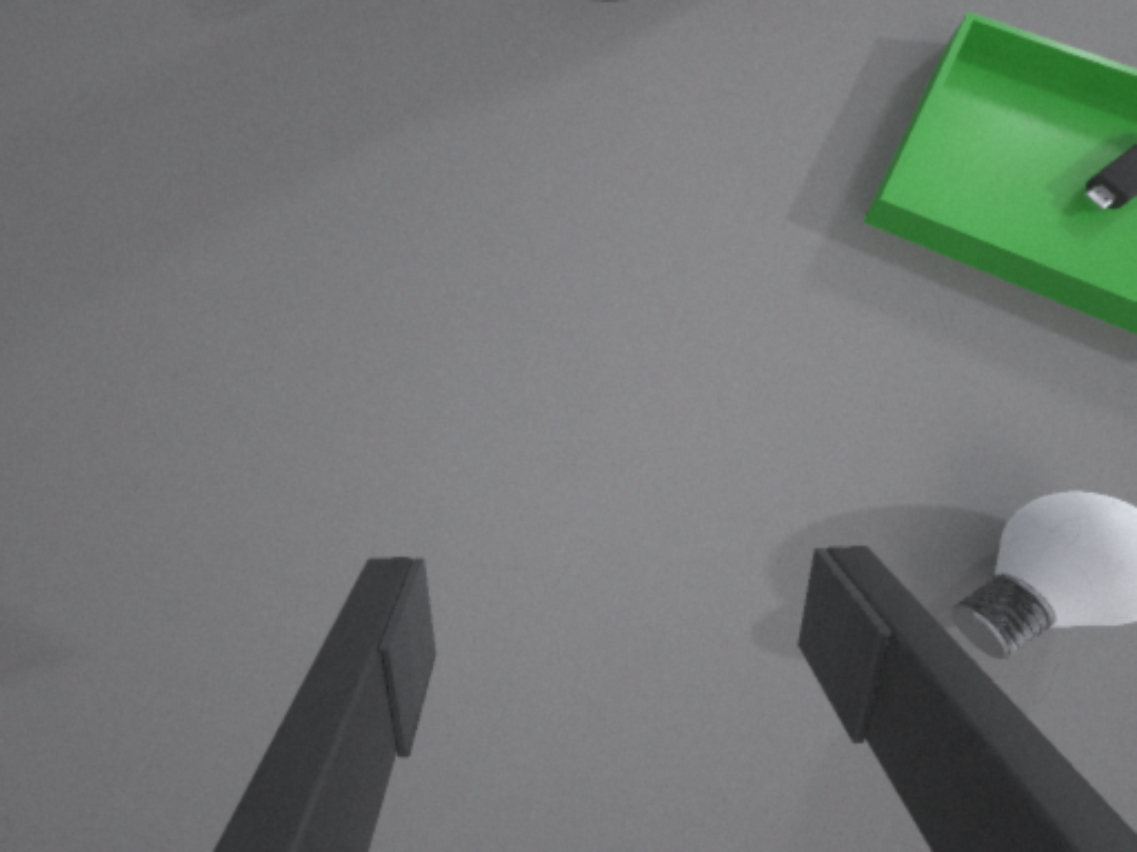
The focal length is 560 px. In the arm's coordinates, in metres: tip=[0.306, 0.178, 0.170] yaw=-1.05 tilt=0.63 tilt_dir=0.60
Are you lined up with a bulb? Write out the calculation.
Bulb: at (1055, 573)
Going straight down, the gripper lands at: (606, 587)
Offset right in the image ≈ 0.119 m
Offset up in the image ≈ 0.002 m
Image right, in the arm's axes = (cos(yaw), sin(yaw)) = (cos(-1.05), sin(-1.05)) = (0.498, -0.867)
Image up, in the arm's axes = (-sin(yaw), cos(yaw)) = (0.867, 0.498)
Move = offset right × image right + offset up × image up = 0.119 × (0.498, -0.867) + 0.002 × (0.867, 0.498) = (0.061, -0.102) m
New position = tip + move = (0.306, 0.178) + (0.061, -0.102) = (0.367, 0.076) m
Length of the move = √(0.061² + (-0.102)²) = 0.119 m
Lined up (within 0.02 m)? 0.119 ≥ 0.02, so no
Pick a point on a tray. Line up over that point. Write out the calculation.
Tray: at (1020, 167)
Going straight down, the gripper lands at: (606, 587)
Offset right in the image ≈ 0.160 m
Offset up in the image ≈ 0.148 m
Image right, in the arm's axes = (cos(yaw), sin(yaw)) = (cos(-1.05), sin(-1.05)) = (0.498, -0.867)
Image up, in the arm's axes = (-sin(yaw), cos(yaw)) = (0.867, 0.498)
Move = offset right × image right + offset up × image up = 0.160 × (0.498, -0.867) + 0.148 × (0.867, 0.498) = (0.208, -0.065) m
New position = tip + move = (0.306, 0.178) + (0.208, -0.065) = (0.514, 0.113) m
Length of the move = √(0.208² + (-0.065)²) = 0.218 m
Already lined up (within 0.02 m)? 0.218 ≥ 0.02, so no
